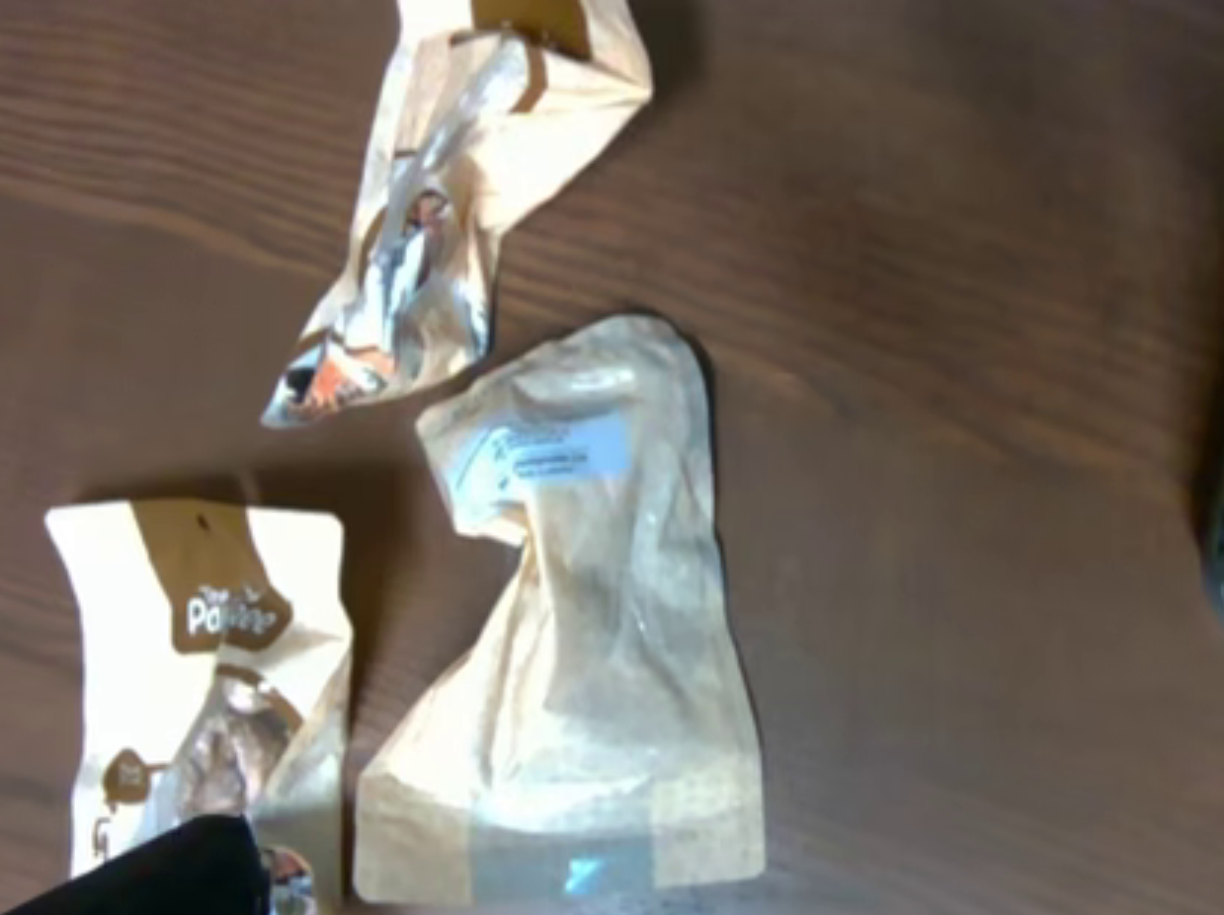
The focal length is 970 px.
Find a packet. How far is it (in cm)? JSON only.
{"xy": [558, 783], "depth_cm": 36.1}
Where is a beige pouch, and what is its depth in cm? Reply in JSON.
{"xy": [217, 632], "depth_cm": 38.8}
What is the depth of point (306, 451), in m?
0.41
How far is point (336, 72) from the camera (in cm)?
42.3
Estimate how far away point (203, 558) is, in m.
0.38
